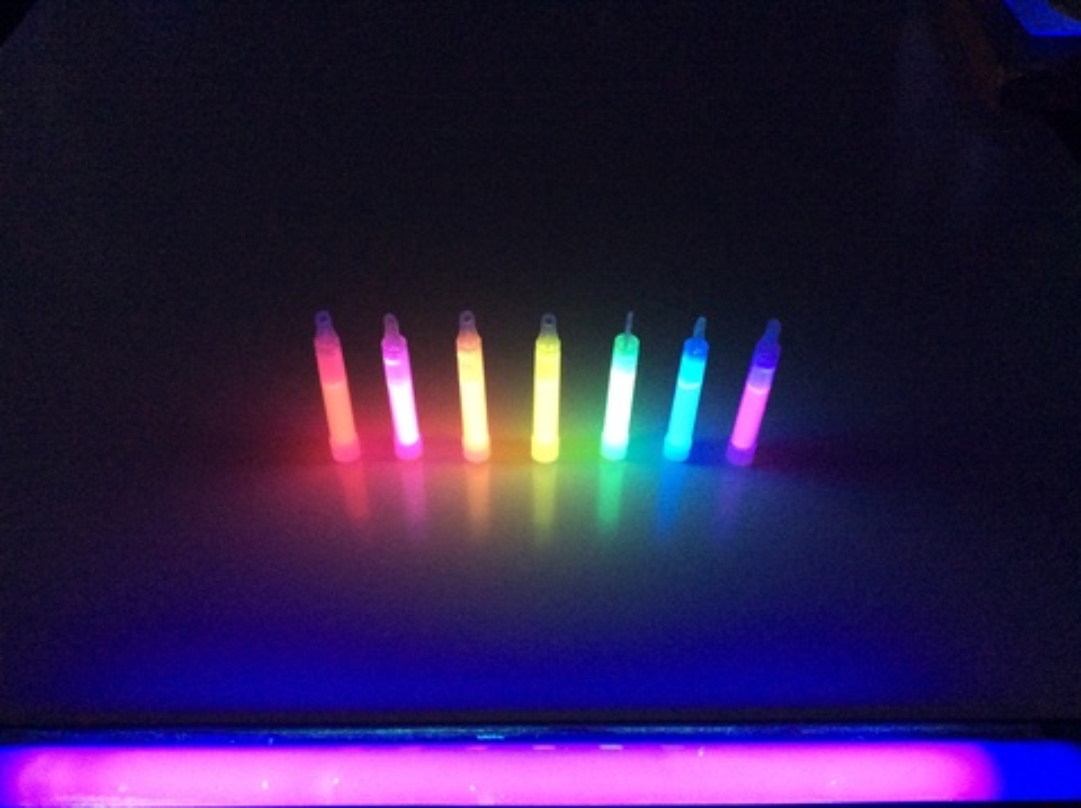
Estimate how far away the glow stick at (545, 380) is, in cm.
51.8
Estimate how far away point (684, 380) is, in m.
0.51
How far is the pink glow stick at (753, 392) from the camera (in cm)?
51.9
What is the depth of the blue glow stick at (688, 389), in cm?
51.9
